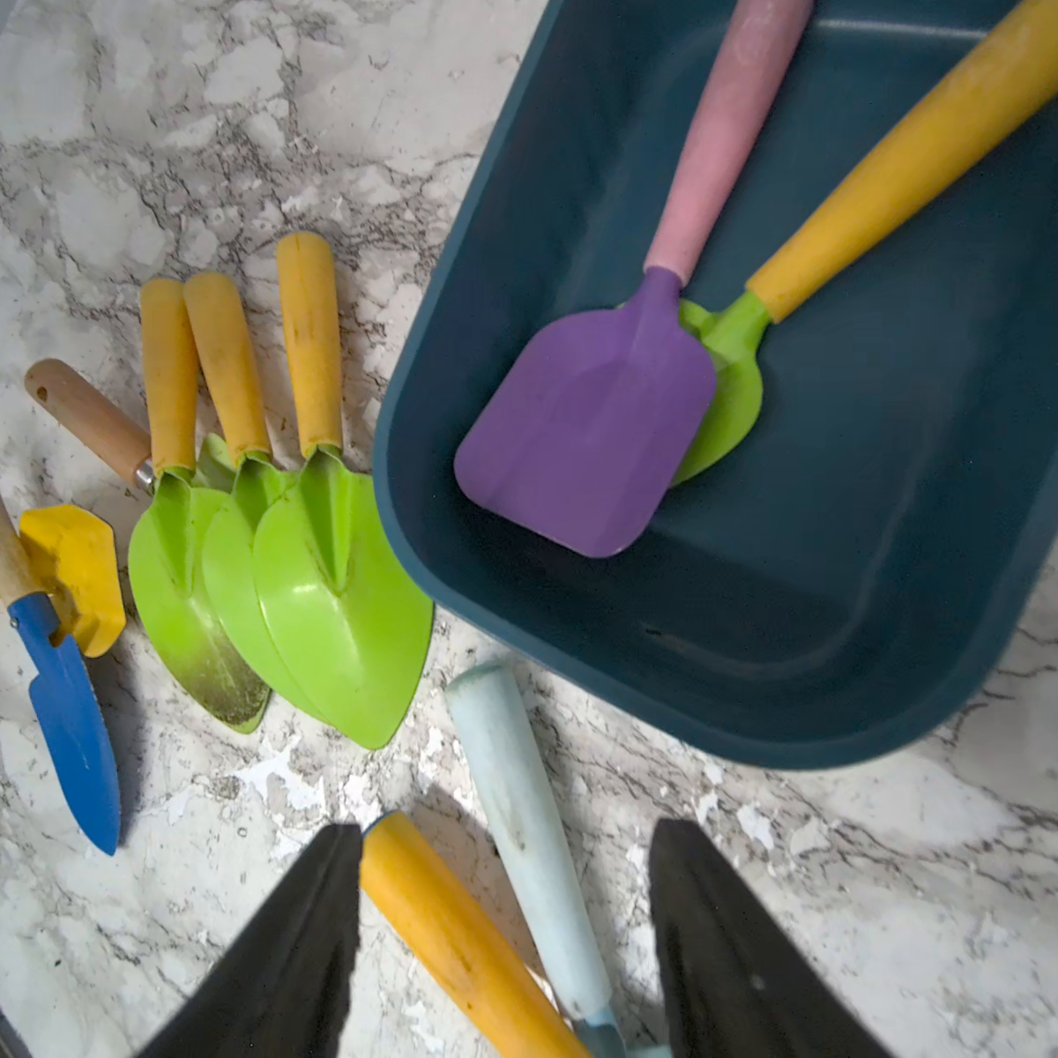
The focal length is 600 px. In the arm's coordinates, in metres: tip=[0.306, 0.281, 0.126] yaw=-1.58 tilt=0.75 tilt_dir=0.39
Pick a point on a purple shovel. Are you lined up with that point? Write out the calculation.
Purple shovel: at (589, 433)
Spot straight below the gripper: (609, 758)
Gap right in the picture ≈ 0.000 m
Gap up in the picture ≈ 0.101 m
Picture right, in the arm's axes = (cos(yaw), sin(yaw)) = (cos(-1.58), sin(-1.58)) = (-0.009, -1.000)
Picture up, in the arm's axes = (-sin(yaw), cos(yaw)) = (1.000, -0.009)
Move = gap right · picture right + gap up · picture up = 0.000 · (-0.009, -1.000) + 0.101 · (1.000, -0.009) = (0.101, -0.001) m
New position = tip + move = (0.306, 0.281) + (0.101, -0.001) = (0.407, 0.280) m
Length of the move = √(0.101² + (-0.001)²) = 0.101 m
Lined up (within 0.02 m)? 0.101 ≥ 0.02, so no
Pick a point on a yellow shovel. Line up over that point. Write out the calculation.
Yellow shovel: at (465, 936)
Spot straight below the gripper: (609, 758)
Gap right in the picture ≈ -0.044 m
Gap up in the picture ≈ -0.049 m
Picture right, in the arm's axes = (cos(yaw), sin(yaw)) = (cos(-1.58), sin(-1.58)) = (-0.009, -1.000)
Picture up, in the arm's axes = (-sin(yaw), cos(yaw)) = (1.000, -0.009)
Move = gap right · picture right + gap up · picture up = -0.044 · (-0.009, -1.000) + (-0.049) · (1.000, -0.009) = (-0.049, 0.044) m
New position = tip + move = (0.306, 0.281) + (-0.049, 0.044) = (0.257, 0.325) m
Length of the move = √((-0.049)² + 0.044²) = 0.066 m
Lined up before the move (within 0.02 m)? 0.066 ≥ 0.02, so no
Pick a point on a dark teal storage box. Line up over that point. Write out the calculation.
Dark teal storage box: at (921, 514)
Spot straight below the gripper: (609, 758)
Gap right in the picture ≈ 0.096 m
Gap up in the picture ≈ 0.072 m
Picture right, in the arm's axes = (cos(yaw), sin(yaw)) = (cos(-1.58), sin(-1.58)) = (-0.009, -1.000)
Picture up, in the arm's axes = (-sin(yaw), cos(yaw)) = (1.000, -0.009)
Move = gap right · picture right + gap up · picture up = 0.096 · (-0.009, -1.000) + 0.072 · (1.000, -0.009) = (0.071, -0.097) m
New position = tip + move = (0.306, 0.281) + (0.071, -0.097) = (0.377, 0.184) m
Length of the move = √(0.071² + (-0.097)²) = 0.120 m
Lined up before the move (within 0.02 m)? 0.120 ≥ 0.02, so no
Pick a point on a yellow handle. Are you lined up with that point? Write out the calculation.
Yellow handle: at (921, 146)
Spot straight below the gripper: (609, 758)
Gap right in the picture ≈ 0.099 m
Gap up in the picture ≈ 0.165 m
Picture right, in the arm's axes = (cos(yaw), sin(yaw)) = (cos(-1.58), sin(-1.58)) = (-0.009, -1.000)
Picture up, in the arm's axes = (-sin(yaw), cos(yaw)) = (1.000, -0.009)
Move = gap right · picture right + gap up · picture up = 0.099 · (-0.009, -1.000) + 0.165 · (1.000, -0.009) = (0.164, -0.100) m
New position = tip + move = (0.306, 0.281) + (0.164, -0.100) = (0.470, 0.181) m
Length of the move = √(0.164² + (-0.100)²) = 0.192 m
Lined up (within 0.02 m)? 0.192 ≥ 0.02, so no
